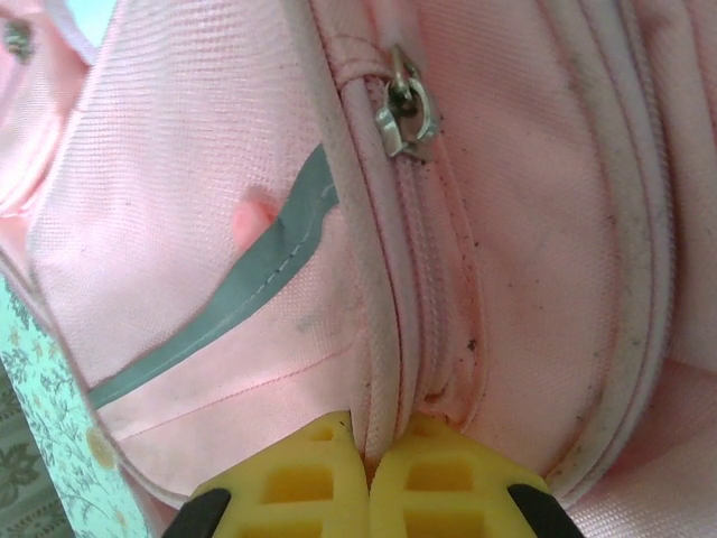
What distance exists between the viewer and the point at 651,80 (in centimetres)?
7.1

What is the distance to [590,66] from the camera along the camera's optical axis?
0.227 feet

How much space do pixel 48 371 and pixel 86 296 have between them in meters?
0.266

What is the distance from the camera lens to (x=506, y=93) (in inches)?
3.03

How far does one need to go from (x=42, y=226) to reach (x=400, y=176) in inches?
7.40

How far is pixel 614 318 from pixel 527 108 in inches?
1.58

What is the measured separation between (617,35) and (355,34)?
42mm

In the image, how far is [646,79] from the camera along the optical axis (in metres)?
0.070

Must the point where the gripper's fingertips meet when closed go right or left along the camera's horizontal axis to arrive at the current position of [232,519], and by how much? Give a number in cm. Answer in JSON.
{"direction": "left", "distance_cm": 1.8}

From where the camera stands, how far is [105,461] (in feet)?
1.199

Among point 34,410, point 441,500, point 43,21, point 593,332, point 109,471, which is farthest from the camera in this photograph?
point 34,410

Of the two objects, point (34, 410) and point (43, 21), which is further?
point (34, 410)

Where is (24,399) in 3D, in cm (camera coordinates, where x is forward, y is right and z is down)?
(43.5, -34.0, 13.2)

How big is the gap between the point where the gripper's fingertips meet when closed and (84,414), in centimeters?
36.9

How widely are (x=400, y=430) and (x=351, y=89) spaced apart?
0.058m

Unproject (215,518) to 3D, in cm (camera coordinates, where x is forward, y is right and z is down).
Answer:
(5.6, -1.9, 3.2)

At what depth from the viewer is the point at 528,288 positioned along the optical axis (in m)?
0.084

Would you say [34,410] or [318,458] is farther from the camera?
[34,410]

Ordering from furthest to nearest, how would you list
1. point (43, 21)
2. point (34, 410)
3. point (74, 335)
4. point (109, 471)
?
1. point (34, 410)
2. point (109, 471)
3. point (74, 335)
4. point (43, 21)

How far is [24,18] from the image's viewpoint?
0.161 meters

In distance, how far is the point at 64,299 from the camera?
0.650 feet

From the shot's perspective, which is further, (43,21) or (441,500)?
(43,21)

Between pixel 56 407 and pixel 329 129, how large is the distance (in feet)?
1.478

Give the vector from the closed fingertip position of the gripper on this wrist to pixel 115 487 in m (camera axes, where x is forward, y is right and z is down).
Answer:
(0.274, -0.210, 0.150)

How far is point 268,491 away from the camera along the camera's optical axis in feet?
0.213

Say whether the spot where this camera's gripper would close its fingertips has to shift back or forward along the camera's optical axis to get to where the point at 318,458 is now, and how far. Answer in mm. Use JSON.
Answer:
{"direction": "back", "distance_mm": 22}

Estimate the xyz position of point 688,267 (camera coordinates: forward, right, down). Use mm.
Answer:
(74, 56, 0)
